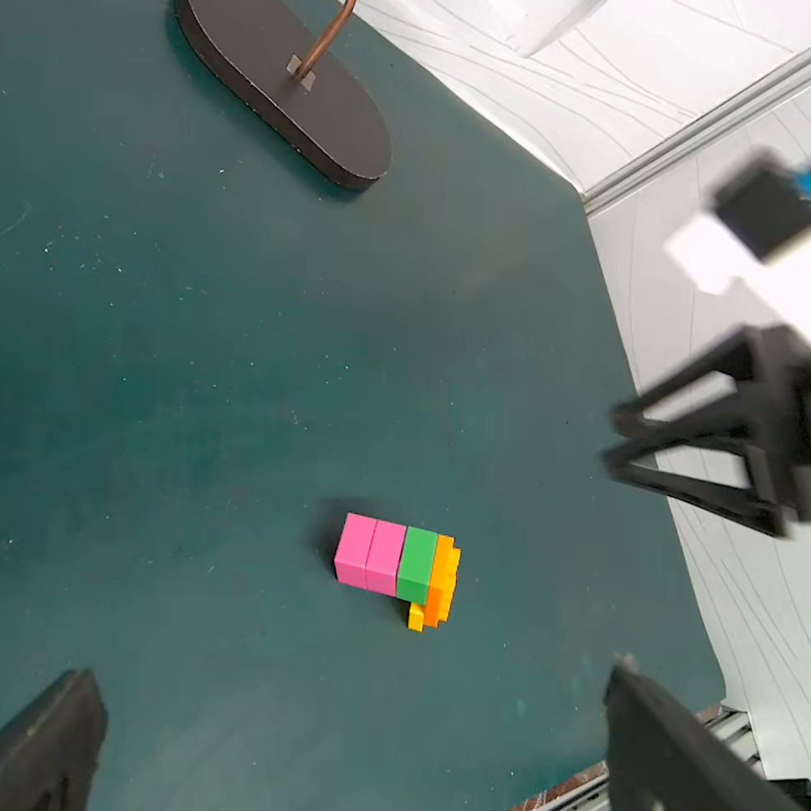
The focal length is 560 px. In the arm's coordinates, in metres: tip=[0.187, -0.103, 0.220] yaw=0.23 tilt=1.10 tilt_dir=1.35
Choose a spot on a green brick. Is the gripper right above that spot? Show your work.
Green brick: pixel (414, 574)
Spot straight below the gripper: (38, 697)
Offset right in the image ~ 0.179 m
Offset up in the image ~ 0.060 m
Image right, in the arm's axes = (cos(yaw), sin(yaw)) = (cos(0.23), sin(0.23)) = (0.974, 0.228)
Image up, in the arm's axes = (-sin(yaw), cos(yaw)) = (-0.228, 0.974)
Move = offset right * image right + offset up * image up = 0.179 * (0.974, 0.228) + 0.060 * (-0.228, 0.974) = (0.161, 0.099) m
Goal = tip + move = (0.187, -0.103) + (0.161, 0.099) = (0.348, -0.004) m
Length of the move = sqrt(0.161**2 + 0.099**2) = 0.189 m
Lined up (within 0.02 m)? 0.189 >= 0.02, so no
